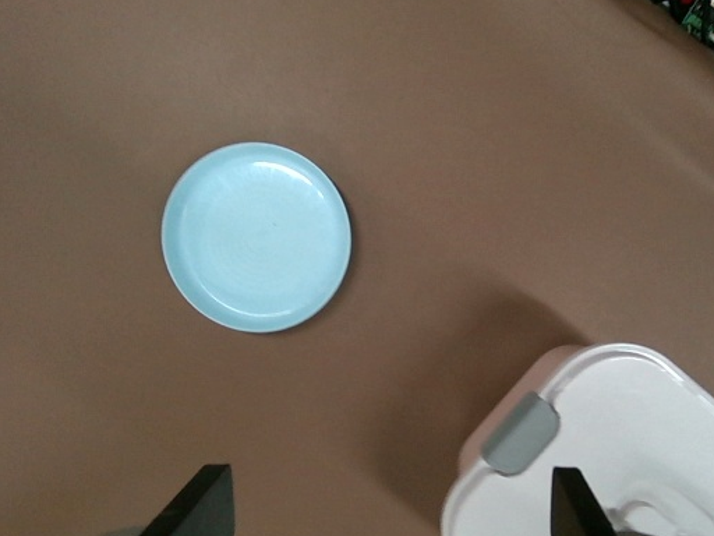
What is the Euclidean distance from the gripper fingertips to the blue plate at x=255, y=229? 0.432 m from the fingertips.
